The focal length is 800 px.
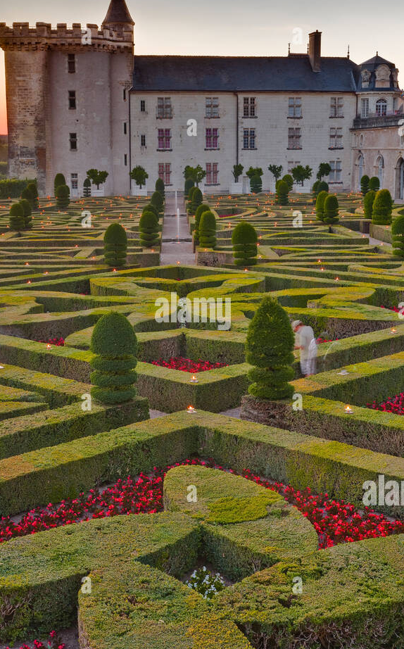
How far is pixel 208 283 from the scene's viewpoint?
18156 mm

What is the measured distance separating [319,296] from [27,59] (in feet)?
131

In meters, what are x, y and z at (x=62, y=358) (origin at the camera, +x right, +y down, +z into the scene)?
(-2.14, 0.52, 12.28)

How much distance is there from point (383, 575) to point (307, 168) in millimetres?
49579

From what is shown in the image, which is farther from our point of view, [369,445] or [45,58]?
[45,58]

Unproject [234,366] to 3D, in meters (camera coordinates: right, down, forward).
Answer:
(0.49, 0.62, 11.92)

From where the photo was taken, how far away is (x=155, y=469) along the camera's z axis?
929cm

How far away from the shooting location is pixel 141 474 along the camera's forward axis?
363 inches

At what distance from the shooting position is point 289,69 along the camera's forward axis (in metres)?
56.7

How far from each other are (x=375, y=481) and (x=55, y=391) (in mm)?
4470

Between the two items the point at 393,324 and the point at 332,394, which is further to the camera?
the point at 393,324

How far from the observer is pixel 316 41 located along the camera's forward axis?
183 feet

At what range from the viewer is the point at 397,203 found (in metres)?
46.0

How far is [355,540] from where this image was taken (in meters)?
7.60

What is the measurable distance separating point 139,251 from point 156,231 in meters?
1.95

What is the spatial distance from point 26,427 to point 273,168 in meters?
47.9

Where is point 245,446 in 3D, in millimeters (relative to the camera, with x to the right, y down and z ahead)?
(504, 1424, 9333)

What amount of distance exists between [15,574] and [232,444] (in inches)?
142

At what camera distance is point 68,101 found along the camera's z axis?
51806mm

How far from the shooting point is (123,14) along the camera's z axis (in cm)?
5397

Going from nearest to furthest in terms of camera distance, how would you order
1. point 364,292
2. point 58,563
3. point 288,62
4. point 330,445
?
point 58,563, point 330,445, point 364,292, point 288,62

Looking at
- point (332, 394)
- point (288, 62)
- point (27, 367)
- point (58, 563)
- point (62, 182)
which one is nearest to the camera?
point (58, 563)
